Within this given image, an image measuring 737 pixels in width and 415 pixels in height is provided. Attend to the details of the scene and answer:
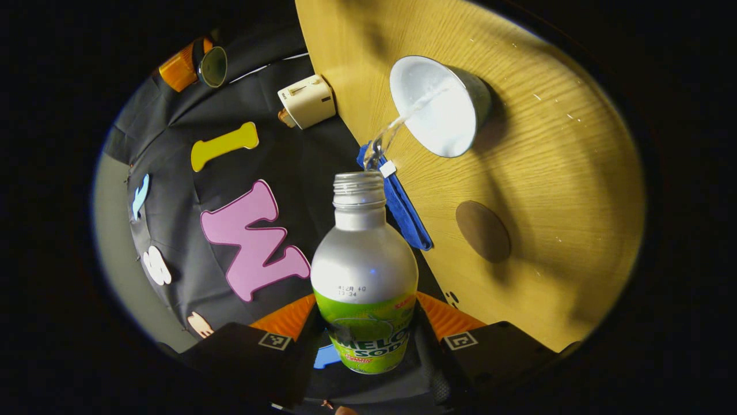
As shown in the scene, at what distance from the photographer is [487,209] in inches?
6.75

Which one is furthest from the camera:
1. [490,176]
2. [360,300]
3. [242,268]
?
[242,268]

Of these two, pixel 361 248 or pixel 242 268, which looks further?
pixel 242 268

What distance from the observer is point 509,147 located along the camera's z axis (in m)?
0.102

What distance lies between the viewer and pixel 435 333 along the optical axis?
71 mm

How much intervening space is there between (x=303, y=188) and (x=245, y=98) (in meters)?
0.478

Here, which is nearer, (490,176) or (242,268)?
(490,176)

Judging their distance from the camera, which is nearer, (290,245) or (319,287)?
(319,287)

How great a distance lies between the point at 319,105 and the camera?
416 millimetres

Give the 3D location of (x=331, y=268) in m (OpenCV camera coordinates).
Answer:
(-0.018, 0.032, 0.085)

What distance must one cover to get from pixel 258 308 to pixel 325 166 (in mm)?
537

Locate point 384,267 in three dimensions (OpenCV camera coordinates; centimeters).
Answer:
(0.8, 3.1, 8.4)

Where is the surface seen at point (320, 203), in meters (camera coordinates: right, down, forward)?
(-0.127, -0.022, 0.484)

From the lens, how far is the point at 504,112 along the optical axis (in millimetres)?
85

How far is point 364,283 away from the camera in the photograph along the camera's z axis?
0.261 ft

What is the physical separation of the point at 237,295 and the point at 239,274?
91 millimetres

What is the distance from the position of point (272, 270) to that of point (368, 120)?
0.489m

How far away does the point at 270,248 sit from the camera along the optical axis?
0.442m

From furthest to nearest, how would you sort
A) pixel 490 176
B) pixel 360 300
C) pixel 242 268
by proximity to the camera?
pixel 242 268 → pixel 490 176 → pixel 360 300

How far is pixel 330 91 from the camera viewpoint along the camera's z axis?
38.4 centimetres

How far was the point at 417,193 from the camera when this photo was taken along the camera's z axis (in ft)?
1.108

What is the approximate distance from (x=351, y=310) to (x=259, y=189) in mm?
490

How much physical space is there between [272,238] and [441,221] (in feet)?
1.367
